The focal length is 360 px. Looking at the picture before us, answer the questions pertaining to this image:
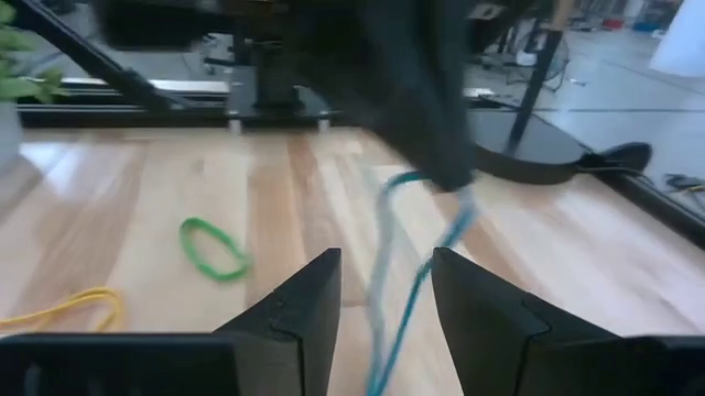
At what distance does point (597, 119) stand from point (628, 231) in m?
3.434

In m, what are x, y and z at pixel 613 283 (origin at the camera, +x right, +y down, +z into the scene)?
(0.203, 0.066, 0.278)

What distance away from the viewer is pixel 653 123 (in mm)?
3102

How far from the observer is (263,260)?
0.867 feet

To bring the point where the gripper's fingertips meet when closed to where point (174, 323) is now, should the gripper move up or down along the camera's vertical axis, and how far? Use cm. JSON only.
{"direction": "down", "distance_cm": 5.6}

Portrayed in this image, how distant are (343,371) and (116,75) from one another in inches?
15.15

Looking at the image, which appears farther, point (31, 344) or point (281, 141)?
point (281, 141)

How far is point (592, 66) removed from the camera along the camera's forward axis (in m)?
4.168

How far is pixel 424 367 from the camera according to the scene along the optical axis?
20.6 centimetres

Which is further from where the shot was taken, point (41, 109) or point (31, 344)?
point (41, 109)

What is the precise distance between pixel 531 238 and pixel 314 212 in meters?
0.193

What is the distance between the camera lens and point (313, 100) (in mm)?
467

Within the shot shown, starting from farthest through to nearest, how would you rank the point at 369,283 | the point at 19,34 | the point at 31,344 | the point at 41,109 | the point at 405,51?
the point at 41,109 > the point at 19,34 > the point at 369,283 > the point at 405,51 > the point at 31,344

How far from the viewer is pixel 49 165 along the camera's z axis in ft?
1.106

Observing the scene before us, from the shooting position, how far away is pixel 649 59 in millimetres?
3888

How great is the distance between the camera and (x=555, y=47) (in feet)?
1.252

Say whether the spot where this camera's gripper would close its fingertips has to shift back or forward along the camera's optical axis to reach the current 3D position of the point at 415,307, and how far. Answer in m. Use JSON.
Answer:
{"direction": "forward", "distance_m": 0.132}

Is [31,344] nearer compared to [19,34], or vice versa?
[31,344]

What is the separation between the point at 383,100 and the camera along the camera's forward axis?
4.65 inches

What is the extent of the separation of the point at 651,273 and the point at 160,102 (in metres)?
0.514

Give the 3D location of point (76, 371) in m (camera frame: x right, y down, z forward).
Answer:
(-0.029, 0.018, 0.037)

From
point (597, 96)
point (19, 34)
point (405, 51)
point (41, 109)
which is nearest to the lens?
point (405, 51)

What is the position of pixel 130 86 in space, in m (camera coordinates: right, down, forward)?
(-0.246, -0.125, 0.395)

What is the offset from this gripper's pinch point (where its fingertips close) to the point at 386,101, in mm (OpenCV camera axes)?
(0, -50, 8)

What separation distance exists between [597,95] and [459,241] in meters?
4.029

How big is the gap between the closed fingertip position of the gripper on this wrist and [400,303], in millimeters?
145

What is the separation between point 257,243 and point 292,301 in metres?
0.217
